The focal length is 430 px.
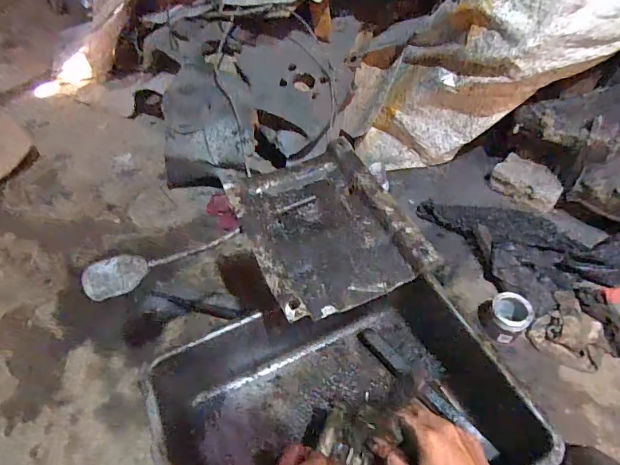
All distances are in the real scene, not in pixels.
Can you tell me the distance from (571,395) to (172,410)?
690 millimetres

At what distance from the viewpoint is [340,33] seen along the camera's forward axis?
1.027m

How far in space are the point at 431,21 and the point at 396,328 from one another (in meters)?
0.666

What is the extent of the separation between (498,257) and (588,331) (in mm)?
212

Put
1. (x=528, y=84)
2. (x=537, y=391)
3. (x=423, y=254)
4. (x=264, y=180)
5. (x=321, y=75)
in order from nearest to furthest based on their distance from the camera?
(x=423, y=254)
(x=264, y=180)
(x=537, y=391)
(x=528, y=84)
(x=321, y=75)

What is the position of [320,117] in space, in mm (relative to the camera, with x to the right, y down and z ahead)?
(26, -260, 972)

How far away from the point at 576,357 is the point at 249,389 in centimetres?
62.3

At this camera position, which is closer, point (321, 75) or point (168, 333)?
point (168, 333)

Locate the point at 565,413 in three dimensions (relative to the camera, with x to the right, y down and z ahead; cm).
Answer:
(45.3, 32.0, 74.6)

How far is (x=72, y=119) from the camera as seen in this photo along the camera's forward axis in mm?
1408

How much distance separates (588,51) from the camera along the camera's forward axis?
0.777 m

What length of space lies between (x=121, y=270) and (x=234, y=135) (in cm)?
58.9

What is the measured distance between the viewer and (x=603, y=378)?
2.563 ft

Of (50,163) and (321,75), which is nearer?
(321,75)

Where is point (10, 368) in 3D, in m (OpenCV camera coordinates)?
(-0.550, 0.250, 0.814)

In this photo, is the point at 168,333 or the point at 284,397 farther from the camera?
the point at 168,333

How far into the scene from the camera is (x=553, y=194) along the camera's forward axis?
1004 millimetres

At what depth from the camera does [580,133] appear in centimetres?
90.3

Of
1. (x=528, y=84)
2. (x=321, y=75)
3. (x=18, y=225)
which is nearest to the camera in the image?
(x=528, y=84)

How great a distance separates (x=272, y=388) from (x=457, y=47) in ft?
2.334

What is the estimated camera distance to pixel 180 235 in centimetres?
102.6

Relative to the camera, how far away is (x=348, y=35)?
3.396 ft

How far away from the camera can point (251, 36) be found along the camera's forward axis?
1006 millimetres
